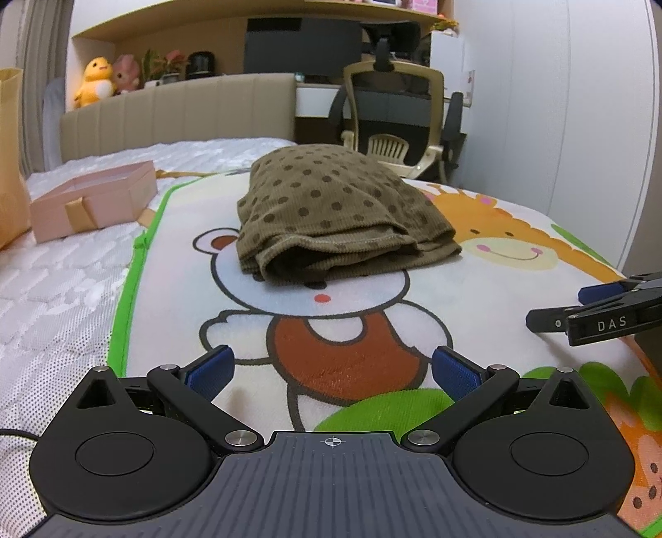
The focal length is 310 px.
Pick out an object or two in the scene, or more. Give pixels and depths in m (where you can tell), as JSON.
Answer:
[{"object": "cartoon play mat", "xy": [476, 290], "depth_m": 0.262}, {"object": "brown polka-dot corduroy garment", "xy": [331, 207], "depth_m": 0.282}, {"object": "quilted white mattress", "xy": [54, 298]}, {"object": "pink gift box", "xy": [93, 203], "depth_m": 0.341}]

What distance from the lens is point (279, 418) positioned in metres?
0.14

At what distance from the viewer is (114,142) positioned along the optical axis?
1248 millimetres

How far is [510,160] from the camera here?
1.11m

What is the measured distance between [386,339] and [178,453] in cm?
16.5

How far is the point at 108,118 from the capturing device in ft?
3.90

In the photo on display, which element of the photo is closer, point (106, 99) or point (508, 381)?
point (508, 381)

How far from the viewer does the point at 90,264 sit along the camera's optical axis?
0.897 ft

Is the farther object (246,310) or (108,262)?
(108,262)

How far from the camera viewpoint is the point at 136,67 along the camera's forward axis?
4.686 ft

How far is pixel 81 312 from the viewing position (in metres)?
0.20

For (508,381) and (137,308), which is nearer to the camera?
(508,381)

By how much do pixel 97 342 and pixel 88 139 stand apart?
179.0 cm

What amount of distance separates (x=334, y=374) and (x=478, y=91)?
1.66 metres

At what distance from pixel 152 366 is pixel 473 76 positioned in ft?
5.87

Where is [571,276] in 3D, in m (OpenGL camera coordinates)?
(0.288, -0.003, -0.294)

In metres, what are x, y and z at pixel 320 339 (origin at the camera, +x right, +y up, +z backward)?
(-0.008, -0.042, -0.199)

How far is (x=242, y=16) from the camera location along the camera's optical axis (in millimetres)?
1383
